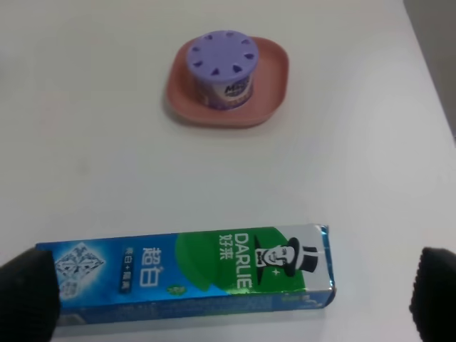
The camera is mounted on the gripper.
Operator: Could a parallel gripper set to 20 centimetres close around the purple lid near (221, 56)?
Robot: yes
Operator: How long would a straight line from the Darlie toothpaste box near (268, 268) to the purple lid near (221, 56) be? A rough figure will do.
Robot: 23 centimetres
